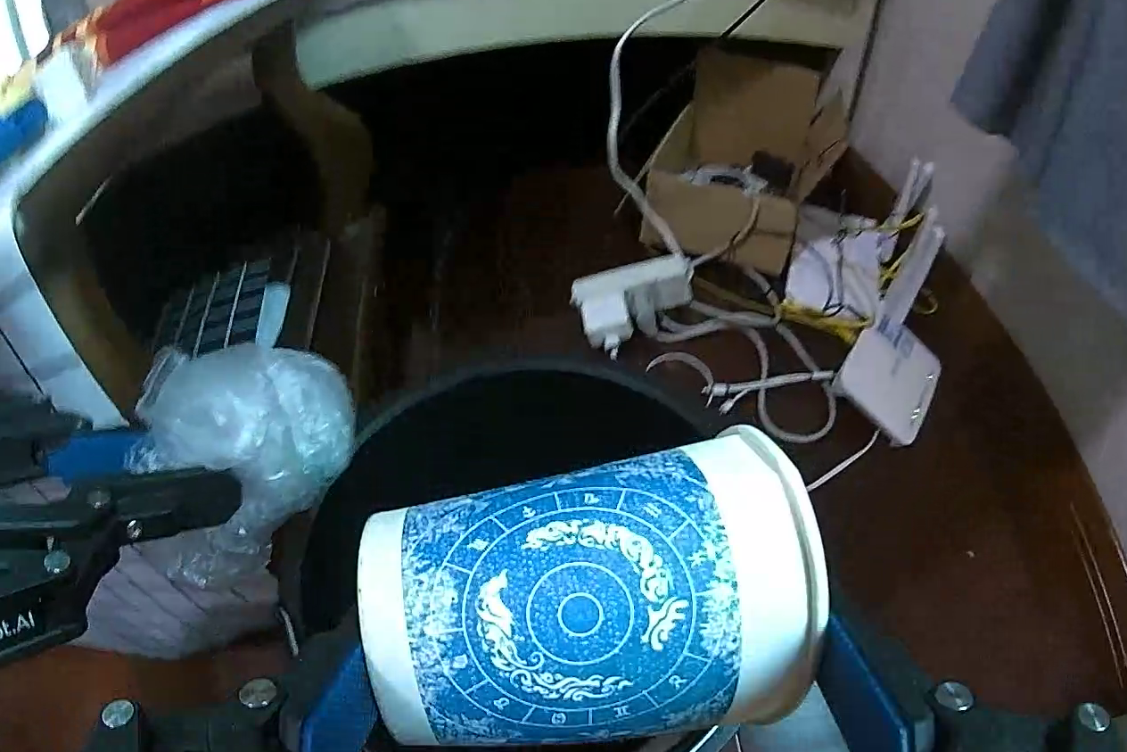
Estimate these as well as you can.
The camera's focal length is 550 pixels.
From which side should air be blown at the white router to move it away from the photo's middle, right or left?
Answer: left
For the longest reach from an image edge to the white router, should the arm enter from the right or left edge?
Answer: left
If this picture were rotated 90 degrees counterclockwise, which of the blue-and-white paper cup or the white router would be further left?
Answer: the white router
